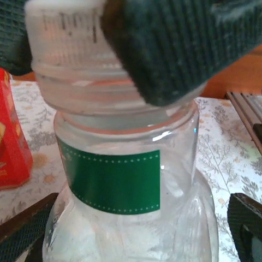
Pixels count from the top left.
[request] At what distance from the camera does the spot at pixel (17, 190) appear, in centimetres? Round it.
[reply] Around 30 cm.
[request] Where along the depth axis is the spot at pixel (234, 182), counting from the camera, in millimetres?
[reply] Roughly 317 mm.
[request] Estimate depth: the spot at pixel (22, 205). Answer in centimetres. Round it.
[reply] Its depth is about 28 cm.
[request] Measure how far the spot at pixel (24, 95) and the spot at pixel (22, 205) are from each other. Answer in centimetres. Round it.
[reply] Looks like 38 cm.
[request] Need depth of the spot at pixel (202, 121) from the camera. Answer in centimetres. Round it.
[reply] It's roughly 48 cm from the lens.
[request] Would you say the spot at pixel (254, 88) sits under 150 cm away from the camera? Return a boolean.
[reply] True
